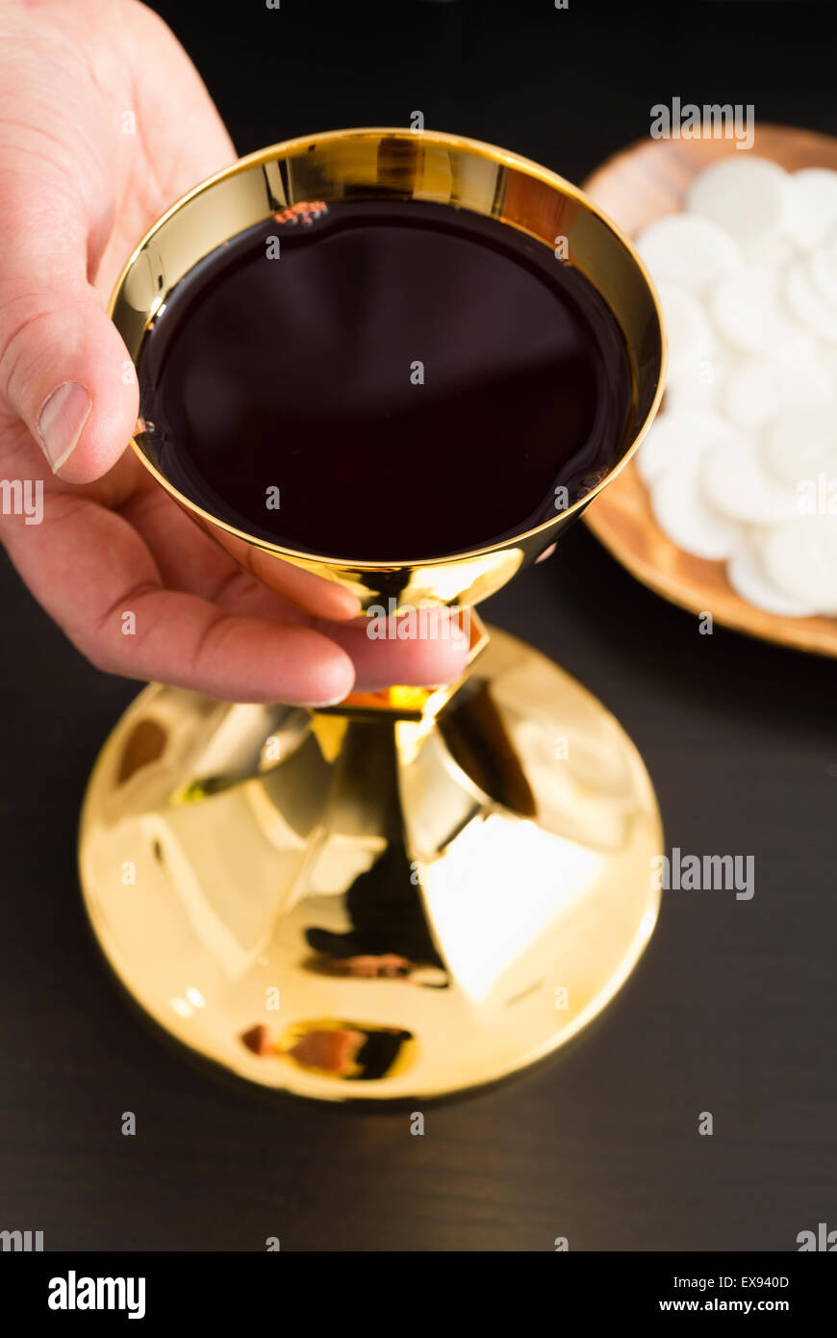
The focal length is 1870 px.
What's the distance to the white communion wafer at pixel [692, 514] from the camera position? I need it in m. ~0.44 m.
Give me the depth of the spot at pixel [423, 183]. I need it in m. ~0.35 m.
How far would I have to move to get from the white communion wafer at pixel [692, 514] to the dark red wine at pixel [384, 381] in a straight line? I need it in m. ~0.13 m.
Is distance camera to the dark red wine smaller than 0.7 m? Yes.
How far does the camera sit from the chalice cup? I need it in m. ~0.37 m.
